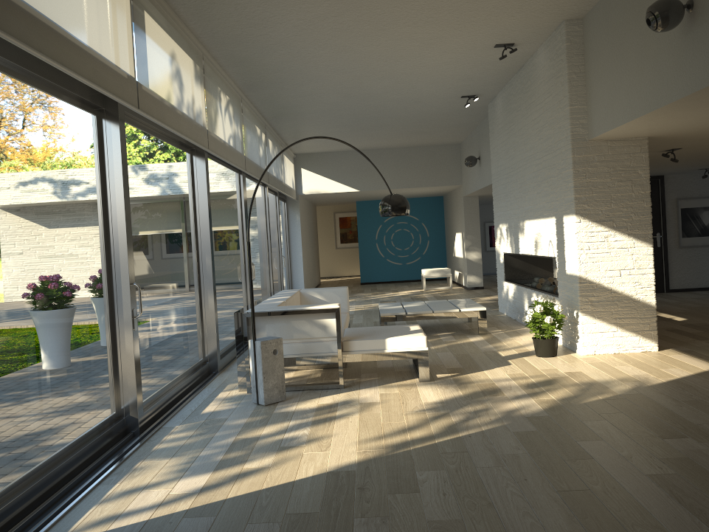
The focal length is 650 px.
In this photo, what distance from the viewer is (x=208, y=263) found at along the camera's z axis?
6.08 meters

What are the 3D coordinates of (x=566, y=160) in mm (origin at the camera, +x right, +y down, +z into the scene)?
(1966, -981, 6076)

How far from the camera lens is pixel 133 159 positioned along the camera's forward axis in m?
4.51

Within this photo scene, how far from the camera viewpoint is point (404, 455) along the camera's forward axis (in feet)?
11.6

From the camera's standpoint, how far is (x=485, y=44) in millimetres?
6521

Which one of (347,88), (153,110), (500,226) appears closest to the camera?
(153,110)

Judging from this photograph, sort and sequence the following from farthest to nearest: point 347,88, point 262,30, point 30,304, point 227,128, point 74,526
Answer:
point 347,88
point 227,128
point 262,30
point 30,304
point 74,526

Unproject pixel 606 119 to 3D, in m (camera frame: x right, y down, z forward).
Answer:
(2.11, -1.23, 5.47)

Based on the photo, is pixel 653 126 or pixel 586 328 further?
pixel 586 328

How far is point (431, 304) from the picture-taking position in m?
8.30

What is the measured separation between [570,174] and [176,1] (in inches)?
145

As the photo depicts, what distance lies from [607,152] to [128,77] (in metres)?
4.16

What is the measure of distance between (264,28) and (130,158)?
192 centimetres

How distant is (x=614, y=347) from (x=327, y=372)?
2617 millimetres

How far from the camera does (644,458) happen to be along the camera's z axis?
10.8 ft

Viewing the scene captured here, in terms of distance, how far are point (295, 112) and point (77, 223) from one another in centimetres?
592

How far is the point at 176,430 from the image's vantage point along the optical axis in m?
4.27

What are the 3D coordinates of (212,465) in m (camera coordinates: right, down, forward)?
(-0.77, 1.08, 3.54)

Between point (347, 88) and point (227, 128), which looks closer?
point (227, 128)

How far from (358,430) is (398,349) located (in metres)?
1.31

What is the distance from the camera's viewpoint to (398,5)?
527 centimetres

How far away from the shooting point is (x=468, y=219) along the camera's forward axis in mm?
13650

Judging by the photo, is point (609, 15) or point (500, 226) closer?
point (609, 15)
